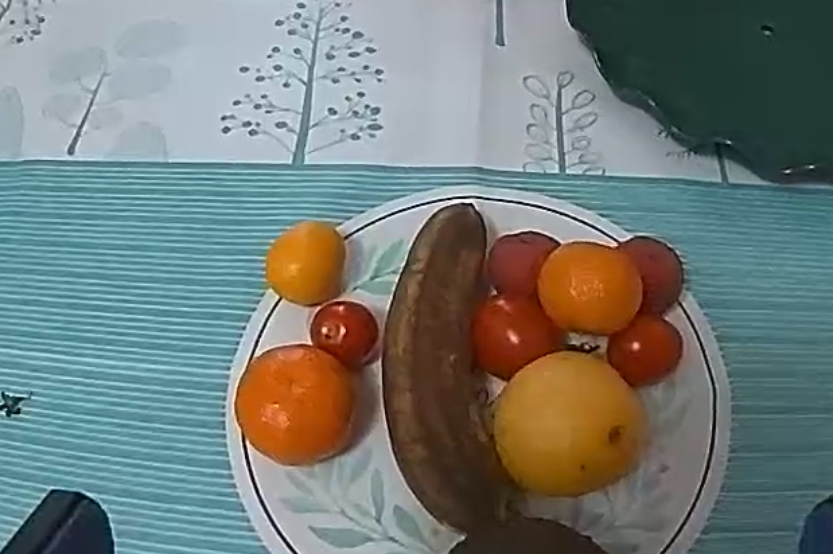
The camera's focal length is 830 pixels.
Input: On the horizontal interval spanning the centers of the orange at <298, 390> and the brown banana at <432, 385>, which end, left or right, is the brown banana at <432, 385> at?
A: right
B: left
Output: A
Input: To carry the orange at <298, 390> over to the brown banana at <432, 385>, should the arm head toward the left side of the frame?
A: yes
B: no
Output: B
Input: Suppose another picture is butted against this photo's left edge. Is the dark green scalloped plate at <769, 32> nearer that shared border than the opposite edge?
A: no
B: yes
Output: A
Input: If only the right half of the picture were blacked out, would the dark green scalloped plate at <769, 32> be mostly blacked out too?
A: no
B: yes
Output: B
